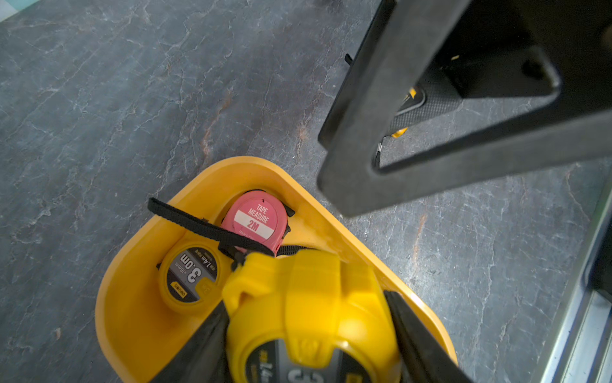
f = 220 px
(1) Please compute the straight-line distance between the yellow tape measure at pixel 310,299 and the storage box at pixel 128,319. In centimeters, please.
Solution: 17.2 centimetres
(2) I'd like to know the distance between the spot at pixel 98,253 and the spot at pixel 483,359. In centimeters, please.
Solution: 38.4 centimetres
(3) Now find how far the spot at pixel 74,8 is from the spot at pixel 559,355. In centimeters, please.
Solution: 67.3 centimetres
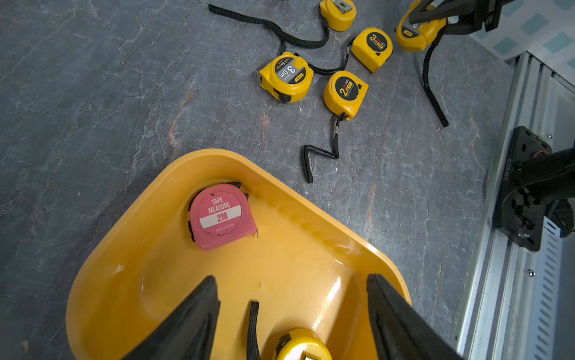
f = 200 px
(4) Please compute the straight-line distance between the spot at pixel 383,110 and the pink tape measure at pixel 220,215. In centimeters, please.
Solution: 27.7 centimetres
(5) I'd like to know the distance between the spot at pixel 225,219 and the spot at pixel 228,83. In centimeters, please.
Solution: 17.4 centimetres
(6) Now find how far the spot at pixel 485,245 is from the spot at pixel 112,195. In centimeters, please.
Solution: 47.5 centimetres
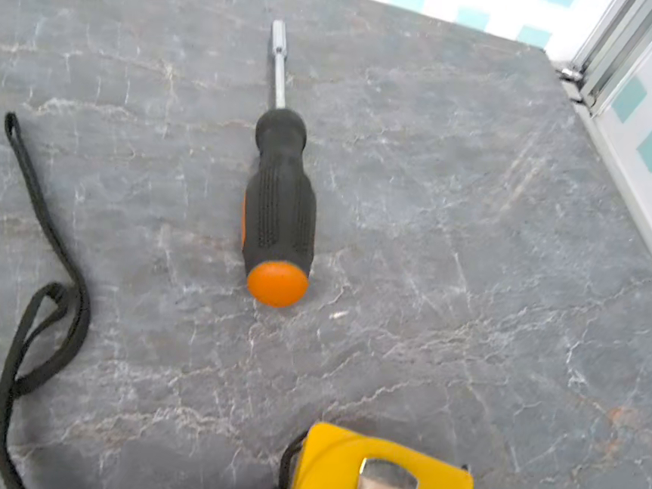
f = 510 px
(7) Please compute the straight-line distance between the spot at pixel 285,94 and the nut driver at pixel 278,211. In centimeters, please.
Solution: 11.9 centimetres
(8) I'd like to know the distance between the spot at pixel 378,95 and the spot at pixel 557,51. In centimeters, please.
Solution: 23.8 centimetres
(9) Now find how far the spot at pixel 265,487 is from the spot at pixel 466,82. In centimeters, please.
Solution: 29.6 centimetres
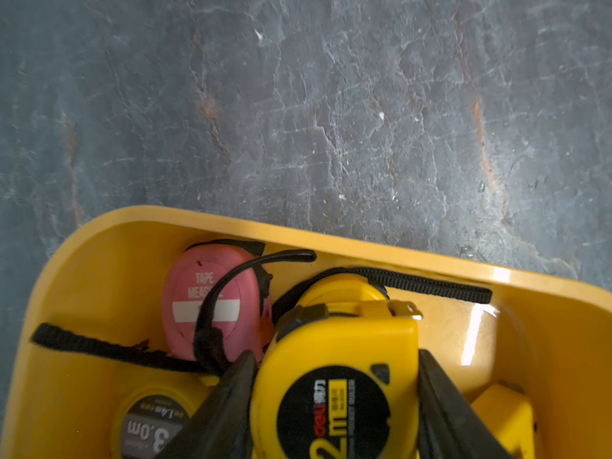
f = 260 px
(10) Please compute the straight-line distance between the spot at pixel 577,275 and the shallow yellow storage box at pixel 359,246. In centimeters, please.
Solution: 13.9 centimetres
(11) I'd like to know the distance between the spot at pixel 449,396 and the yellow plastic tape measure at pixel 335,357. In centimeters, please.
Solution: 3.0 centimetres
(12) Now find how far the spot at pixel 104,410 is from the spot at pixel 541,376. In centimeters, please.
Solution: 21.8 centimetres
